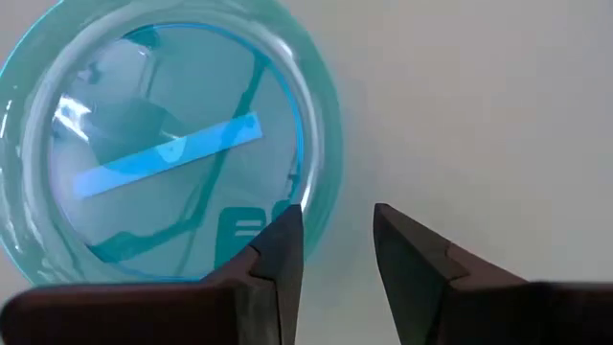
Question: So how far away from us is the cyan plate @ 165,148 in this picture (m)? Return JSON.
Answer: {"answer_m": 0.153}

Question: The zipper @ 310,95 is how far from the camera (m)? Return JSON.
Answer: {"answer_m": null}

